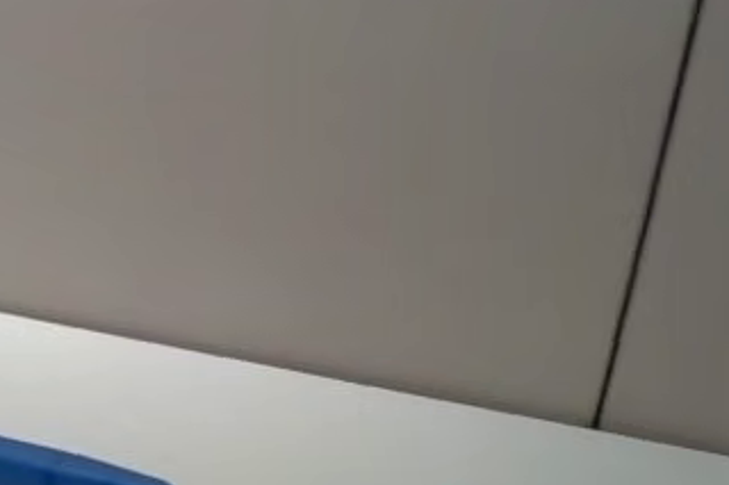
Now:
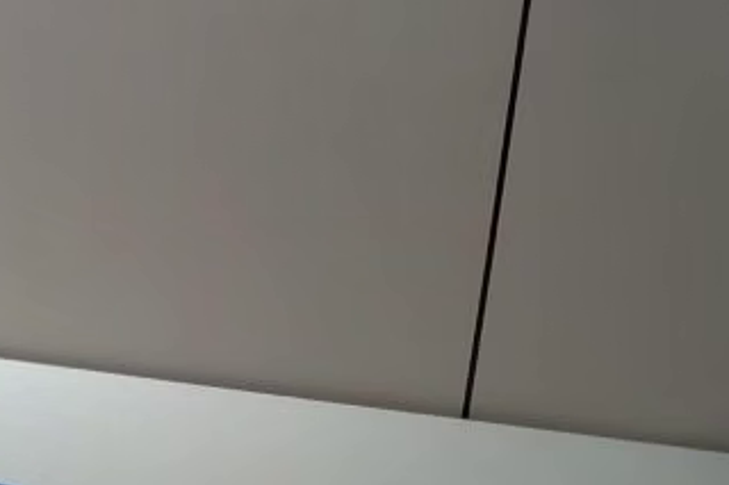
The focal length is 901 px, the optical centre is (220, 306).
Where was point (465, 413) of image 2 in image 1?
[596, 423]
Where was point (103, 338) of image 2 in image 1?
[219, 321]
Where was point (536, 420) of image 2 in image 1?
[673, 436]
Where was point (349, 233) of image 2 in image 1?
[485, 228]
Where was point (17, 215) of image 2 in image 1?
[139, 191]
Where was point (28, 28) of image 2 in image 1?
[164, 1]
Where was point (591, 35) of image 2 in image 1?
out of view
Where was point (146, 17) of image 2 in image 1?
out of view
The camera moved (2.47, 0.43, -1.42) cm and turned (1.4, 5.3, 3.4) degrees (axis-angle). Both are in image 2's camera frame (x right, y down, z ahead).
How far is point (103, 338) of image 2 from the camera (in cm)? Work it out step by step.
Same point in image 1: (219, 321)
Lens distortion: small
With the camera's turn undone = (219, 321) rotated by (-1.4, -5.3, -3.4) degrees = (137, 346)
Disparity in x = 137 − 103 = 34 px
Pixels from centre = 137 − 220 = -83 px
Depth = (focal length × move right − pixels from centre × move ahead) / disparity = (901 × 2.47 − (-83) × (-1.42)) / 34 = (2225.47 − 117.86) / 34 = 2107.61 / 34 = 62.0 cm
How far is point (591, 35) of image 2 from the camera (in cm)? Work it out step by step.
Same point in image 1: out of view, so can't triangulate
Estimated depth ≈ 49.4 cm
